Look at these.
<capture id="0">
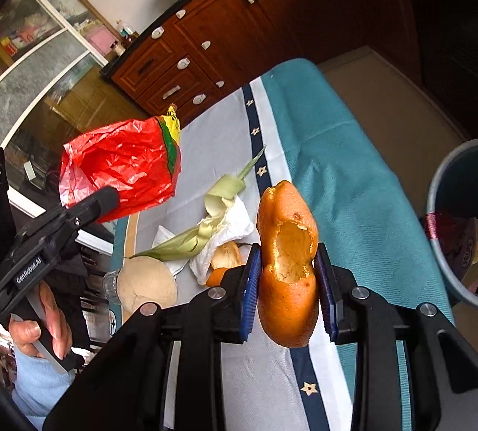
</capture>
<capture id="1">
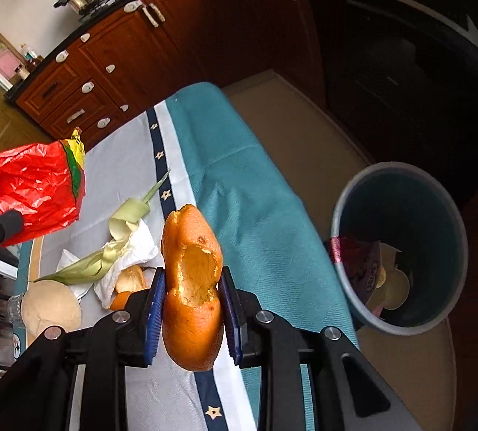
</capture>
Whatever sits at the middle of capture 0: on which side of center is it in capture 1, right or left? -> left
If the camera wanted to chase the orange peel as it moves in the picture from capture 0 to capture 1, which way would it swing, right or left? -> left
